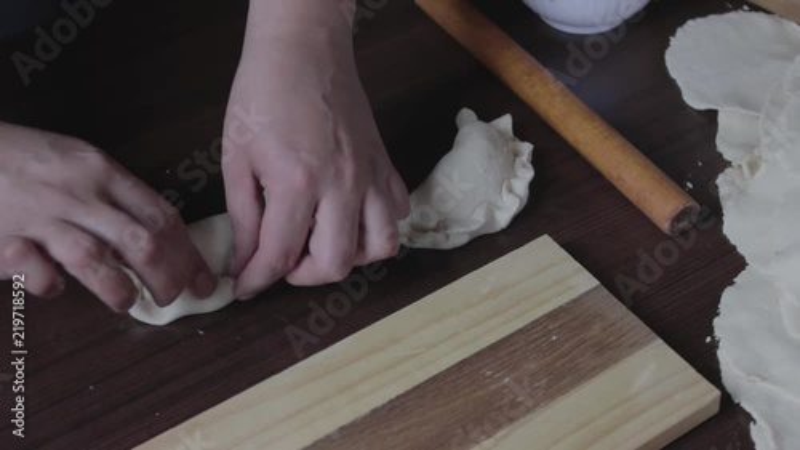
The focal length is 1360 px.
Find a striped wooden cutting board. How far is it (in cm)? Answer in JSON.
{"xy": [476, 372], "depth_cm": 61.2}
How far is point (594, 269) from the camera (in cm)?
66.4
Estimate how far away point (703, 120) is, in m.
0.73
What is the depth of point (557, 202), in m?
0.69
